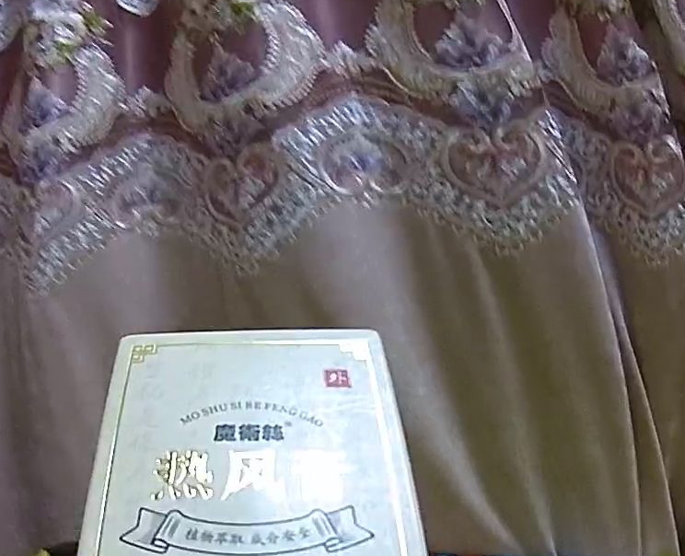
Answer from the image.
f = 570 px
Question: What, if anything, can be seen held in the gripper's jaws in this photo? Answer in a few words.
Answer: Nothing; no gripper jaws are visible

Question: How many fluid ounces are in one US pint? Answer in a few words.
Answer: 16 US fluid ounces

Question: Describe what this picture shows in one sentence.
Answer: A pale box with Chinese lettering and a ribbon banner design stands in front of a pinkish-beige curtain with ornate floral embroidery and a scalloped lace edge.

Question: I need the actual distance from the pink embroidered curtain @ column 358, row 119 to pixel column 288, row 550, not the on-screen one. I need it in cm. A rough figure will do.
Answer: 67

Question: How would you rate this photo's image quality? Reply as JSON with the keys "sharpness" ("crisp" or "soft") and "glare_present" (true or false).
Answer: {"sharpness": "soft", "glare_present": true}

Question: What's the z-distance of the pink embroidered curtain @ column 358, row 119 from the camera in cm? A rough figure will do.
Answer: 70

